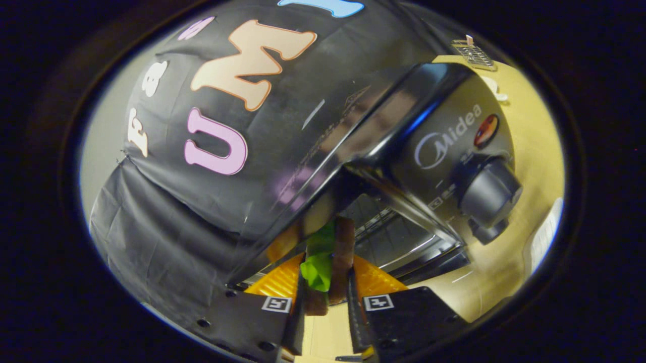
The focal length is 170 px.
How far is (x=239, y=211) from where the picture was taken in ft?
2.35

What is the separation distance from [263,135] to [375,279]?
55.7 cm

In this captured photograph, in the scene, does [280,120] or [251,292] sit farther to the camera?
[280,120]

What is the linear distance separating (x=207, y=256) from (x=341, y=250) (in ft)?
2.55

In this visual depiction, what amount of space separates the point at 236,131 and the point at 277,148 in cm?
17.0

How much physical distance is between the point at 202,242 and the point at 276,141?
2.068ft

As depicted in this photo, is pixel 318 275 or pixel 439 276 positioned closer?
pixel 318 275

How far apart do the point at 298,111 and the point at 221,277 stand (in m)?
0.83

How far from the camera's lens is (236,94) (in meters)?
0.38

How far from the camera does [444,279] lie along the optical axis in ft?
0.41

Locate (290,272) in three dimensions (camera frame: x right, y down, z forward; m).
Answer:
(-0.025, 0.066, 0.097)

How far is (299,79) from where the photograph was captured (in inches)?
14.87

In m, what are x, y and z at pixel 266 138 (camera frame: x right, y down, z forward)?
(-0.208, -0.195, 0.515)

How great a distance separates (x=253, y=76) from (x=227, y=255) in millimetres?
831

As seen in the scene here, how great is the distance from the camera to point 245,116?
0.45 m

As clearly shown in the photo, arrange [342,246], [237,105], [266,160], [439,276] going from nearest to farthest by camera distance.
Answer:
1. [342,246]
2. [439,276]
3. [237,105]
4. [266,160]

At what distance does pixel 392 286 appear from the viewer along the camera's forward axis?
0.08 metres

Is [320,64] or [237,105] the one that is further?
[237,105]

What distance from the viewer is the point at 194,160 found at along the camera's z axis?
1.761 feet

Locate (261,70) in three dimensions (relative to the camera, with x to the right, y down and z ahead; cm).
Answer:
(-19.2, -39.5, 33.5)

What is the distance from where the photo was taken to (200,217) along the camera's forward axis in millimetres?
649

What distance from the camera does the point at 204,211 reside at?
2.155ft

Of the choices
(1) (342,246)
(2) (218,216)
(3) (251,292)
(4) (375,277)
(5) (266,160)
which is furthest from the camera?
(2) (218,216)
